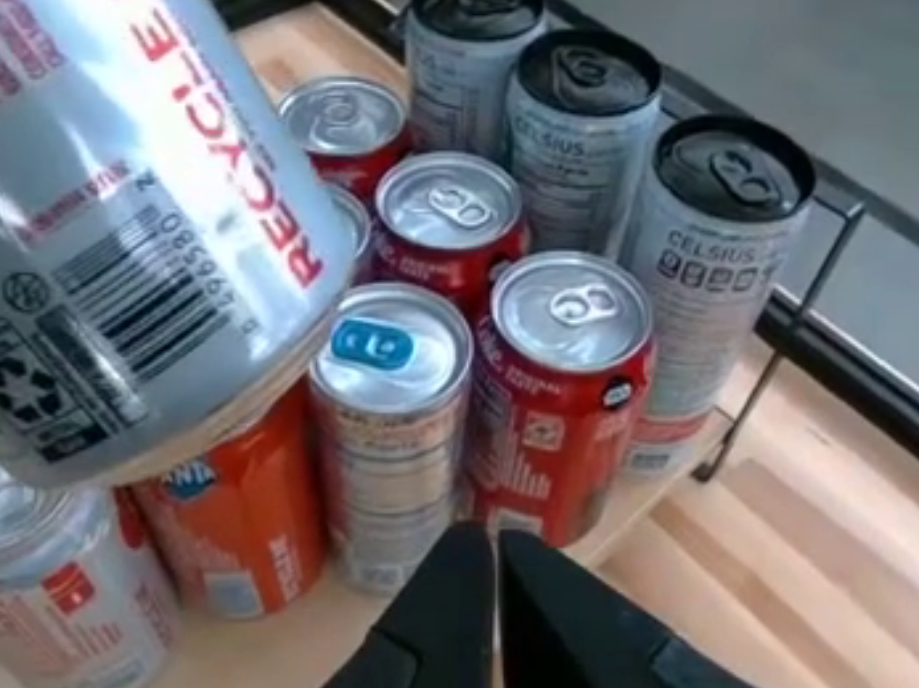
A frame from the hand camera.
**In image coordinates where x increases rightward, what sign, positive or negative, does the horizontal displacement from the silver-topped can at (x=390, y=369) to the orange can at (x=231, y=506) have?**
negative

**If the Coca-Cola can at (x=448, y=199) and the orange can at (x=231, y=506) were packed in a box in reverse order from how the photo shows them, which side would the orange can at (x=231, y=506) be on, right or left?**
right

